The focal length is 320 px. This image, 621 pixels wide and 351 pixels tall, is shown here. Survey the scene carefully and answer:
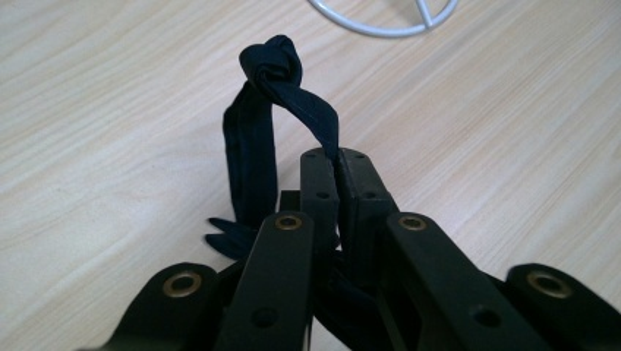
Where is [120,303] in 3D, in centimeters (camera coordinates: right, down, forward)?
(-10.0, 6.8, 16.7)

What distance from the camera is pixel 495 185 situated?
21.3 cm

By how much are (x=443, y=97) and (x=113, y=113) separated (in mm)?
218

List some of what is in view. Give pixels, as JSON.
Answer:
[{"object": "dark navy fabric band", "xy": [271, 66]}]

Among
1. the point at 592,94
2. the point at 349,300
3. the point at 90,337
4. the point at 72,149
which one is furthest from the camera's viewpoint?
the point at 592,94

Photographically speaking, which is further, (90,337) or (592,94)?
(592,94)

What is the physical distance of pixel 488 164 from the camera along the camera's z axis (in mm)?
216

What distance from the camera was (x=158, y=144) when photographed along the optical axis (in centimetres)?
19.1

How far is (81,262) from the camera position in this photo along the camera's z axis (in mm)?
169

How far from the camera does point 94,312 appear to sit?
16.4 centimetres

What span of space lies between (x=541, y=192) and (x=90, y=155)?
0.290 metres

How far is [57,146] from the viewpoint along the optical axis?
183 mm

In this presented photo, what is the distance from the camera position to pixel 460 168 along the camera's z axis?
8.37 inches

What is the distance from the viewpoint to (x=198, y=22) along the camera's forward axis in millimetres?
216

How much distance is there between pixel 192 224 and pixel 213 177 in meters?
0.030

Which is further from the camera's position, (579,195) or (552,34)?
(552,34)

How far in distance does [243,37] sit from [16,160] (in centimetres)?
15.4

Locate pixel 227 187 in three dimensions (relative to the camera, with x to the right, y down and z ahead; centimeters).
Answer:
(-4.8, 0.8, 18.9)
